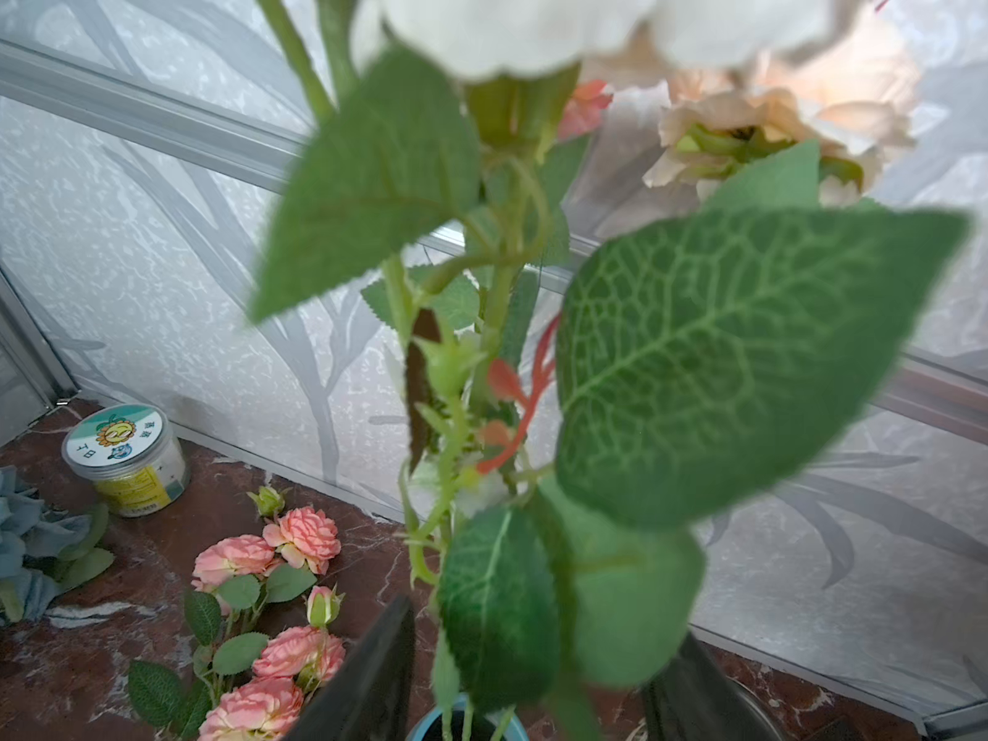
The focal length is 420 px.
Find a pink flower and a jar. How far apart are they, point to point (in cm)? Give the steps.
Pink flower: at (301, 533), depth ≈ 43.0 cm
Jar: at (124, 451), depth ≈ 42.4 cm
Difference in the image plane ≈ 19.4 cm
Depth difference = 43.0 − 42.4 = 0.6 cm
Distance = √(difference in the image plane² + depth difference²) = √(19.4² + 0.6²) = 19.4 cm
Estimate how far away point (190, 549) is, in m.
0.455
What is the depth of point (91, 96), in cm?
29.9
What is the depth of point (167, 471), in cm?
46.4
